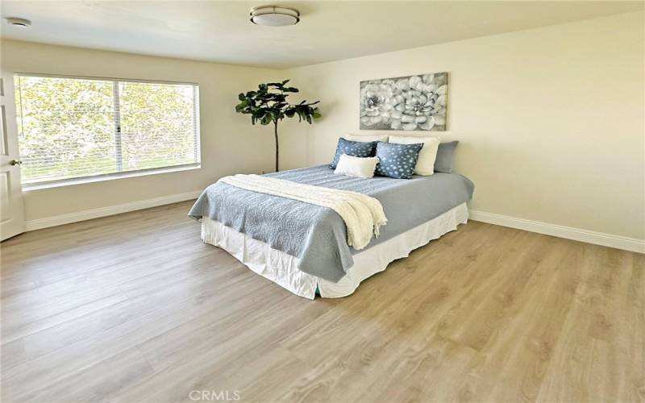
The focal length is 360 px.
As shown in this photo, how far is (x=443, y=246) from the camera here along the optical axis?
3.54m

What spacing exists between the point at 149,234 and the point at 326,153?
297cm

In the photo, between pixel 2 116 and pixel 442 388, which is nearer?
pixel 442 388

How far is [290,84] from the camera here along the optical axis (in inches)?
246

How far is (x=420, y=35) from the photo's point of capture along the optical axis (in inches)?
151

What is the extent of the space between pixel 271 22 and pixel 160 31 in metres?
1.25

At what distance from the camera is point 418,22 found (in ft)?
10.8

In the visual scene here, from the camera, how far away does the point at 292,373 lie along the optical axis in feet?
5.84

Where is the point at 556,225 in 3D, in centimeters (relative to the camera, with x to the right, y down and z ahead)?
(247, 25, 380)

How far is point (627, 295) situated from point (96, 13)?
453 centimetres

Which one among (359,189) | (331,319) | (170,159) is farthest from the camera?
(170,159)

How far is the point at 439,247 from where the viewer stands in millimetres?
3492

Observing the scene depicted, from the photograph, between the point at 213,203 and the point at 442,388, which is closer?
the point at 442,388

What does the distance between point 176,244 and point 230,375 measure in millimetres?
2118

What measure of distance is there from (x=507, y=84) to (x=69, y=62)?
493 centimetres

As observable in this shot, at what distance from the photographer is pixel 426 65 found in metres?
4.44

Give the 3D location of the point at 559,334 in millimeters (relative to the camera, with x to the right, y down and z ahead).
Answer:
(1372, 771, 2080)

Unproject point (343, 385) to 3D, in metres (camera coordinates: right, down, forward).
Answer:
(0.10, 0.87, 1.69)

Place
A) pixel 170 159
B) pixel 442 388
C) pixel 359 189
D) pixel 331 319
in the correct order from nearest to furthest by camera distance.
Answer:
pixel 442 388 → pixel 331 319 → pixel 359 189 → pixel 170 159

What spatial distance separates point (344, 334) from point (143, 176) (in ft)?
13.1

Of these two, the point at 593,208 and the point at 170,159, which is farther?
the point at 170,159

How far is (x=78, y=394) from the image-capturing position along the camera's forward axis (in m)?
1.64

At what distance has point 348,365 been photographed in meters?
1.83
